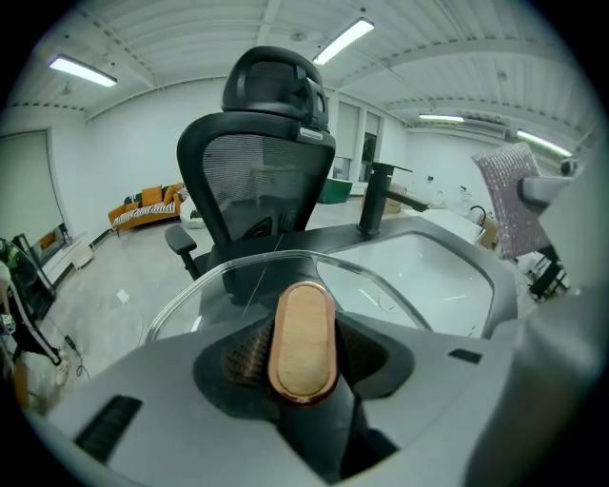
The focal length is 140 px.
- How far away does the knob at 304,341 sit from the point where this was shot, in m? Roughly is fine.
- 0.09 meters
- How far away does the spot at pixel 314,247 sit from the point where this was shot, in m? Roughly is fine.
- 0.30 meters
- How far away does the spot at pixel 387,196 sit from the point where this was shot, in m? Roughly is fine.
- 0.30 meters
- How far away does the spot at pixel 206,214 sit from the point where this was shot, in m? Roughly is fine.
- 0.25 meters
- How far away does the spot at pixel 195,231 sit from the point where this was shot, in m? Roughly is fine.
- 1.86 meters
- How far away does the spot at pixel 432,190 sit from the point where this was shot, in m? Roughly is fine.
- 3.30 meters
